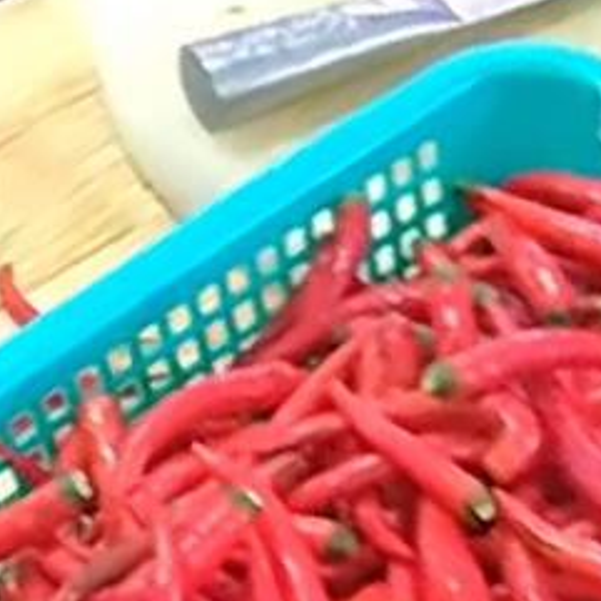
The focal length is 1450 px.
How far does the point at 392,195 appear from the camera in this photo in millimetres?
452

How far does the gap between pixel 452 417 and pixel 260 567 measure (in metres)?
0.061

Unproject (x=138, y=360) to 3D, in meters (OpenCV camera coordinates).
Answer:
(-0.045, 0.017, 0.404)

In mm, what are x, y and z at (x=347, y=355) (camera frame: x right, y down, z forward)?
(12, 15, 385)

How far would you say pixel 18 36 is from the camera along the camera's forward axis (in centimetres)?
64.4

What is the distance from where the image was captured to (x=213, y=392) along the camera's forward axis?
1.206ft

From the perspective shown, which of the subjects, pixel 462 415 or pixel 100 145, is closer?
pixel 462 415

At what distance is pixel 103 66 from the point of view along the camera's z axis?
2.078ft

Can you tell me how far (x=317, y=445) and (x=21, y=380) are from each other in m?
0.082

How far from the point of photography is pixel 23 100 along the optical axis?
2.022 feet

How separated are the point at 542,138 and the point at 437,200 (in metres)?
0.037

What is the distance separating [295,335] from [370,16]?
187 mm

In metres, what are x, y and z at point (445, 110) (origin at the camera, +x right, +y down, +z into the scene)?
(0.044, -0.057, 0.450)

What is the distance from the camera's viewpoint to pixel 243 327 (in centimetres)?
43.0

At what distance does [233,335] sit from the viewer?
42.9 centimetres

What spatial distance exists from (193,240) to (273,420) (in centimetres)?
6.5

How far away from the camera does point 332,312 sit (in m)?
0.415

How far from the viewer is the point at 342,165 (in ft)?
1.422
